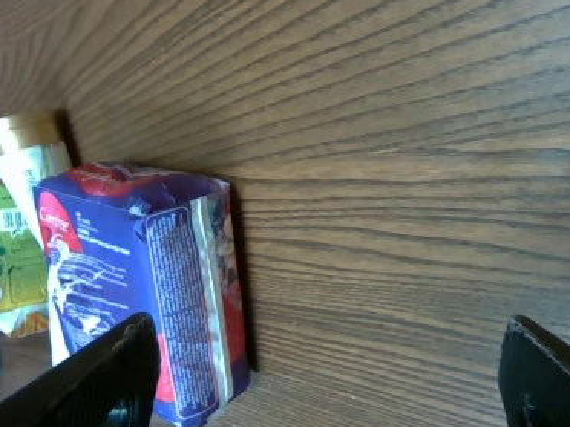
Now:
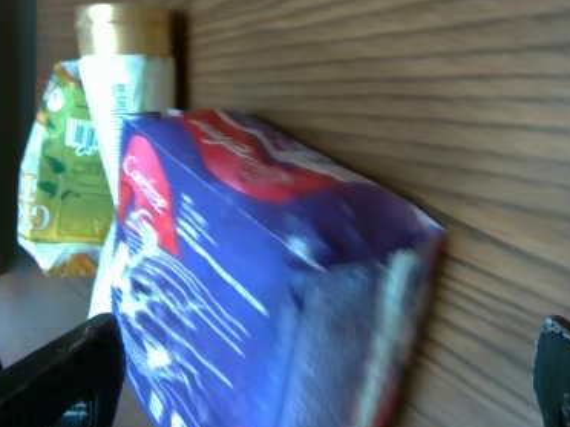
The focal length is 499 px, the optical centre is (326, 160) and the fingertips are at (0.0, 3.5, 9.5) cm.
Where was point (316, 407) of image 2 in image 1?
[174, 298]
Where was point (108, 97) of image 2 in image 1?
[22, 182]
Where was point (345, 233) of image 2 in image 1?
[163, 197]
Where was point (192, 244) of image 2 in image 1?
[87, 239]
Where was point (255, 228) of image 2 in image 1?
[112, 210]
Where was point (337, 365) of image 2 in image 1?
[177, 269]
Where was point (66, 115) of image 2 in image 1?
out of view
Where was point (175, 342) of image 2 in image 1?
[92, 301]
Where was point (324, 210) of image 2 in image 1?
[150, 189]
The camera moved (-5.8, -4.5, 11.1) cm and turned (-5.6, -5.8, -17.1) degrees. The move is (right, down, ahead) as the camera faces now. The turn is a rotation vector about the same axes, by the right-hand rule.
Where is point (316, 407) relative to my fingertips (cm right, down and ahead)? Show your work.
Match in image 1: (174, 298)
Lens distortion: small
Corrected for the turn = (174, 298) rotated by (5.6, 5.8, 17.1) degrees = (204, 204)
Disparity in y = 204 - 407 = -203 px
Pixels from centre = 204 - 160 = 44 px
Depth = (focal length * move down - pixels from centre * move ahead) / disparity = (499 * (-4.5) - 44 * 11.1) / (-203) = (-2245.5 - 488.4) / (-203) = -2733.9 / (-203) = 13.5 cm
Right of the camera = (x - centre x) * depth / focal length = (316 - 326) * 13.5 / 499 = -0.3 cm
Down from the camera = (y - centre y) * depth / focal length = (407 - 160) * 13.5 / 499 = 6.7 cm
Offset = (right, down, depth) - fingertips = (-0.3, 6.7, 13.5) - (0.0, 3.5, 9.5) = (-0.3, 3.2, 4.0) cm
Between the fingers? no
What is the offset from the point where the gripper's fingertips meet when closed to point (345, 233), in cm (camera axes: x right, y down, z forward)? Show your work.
Match in image 1: (163, 197)
Lens distortion: small
Corrected for the turn = (163, 197) rotated by (5.6, 5.8, 17.1) degrees = (220, 108)
Disparity in x = 220 - 345 = -125 px
Pixels from centre = 220 - 326 = -106 px
Depth = (focal length * move right - pixels from centre * move ahead) / disparity = (499 * (-5.8) - (-106) * 11.1) / (-125) = (-2894.2 - (-1176.6)) / (-125) = -1717.6 / (-125) = 13.7 cm
Right of the camera = (x - centre x) * depth / focal length = (345 - 326) * 13.7 / 499 = 0.5 cm
Down from the camera = (y - centre y) * depth / focal length = (233 - 160) * 13.7 / 499 = 2.0 cm
Offset = (right, down, depth) - fingertips = (0.5, 2.0, 13.7) - (0.0, 3.5, 9.5) = (0.5, -1.5, 4.2) cm
Between the fingers? no
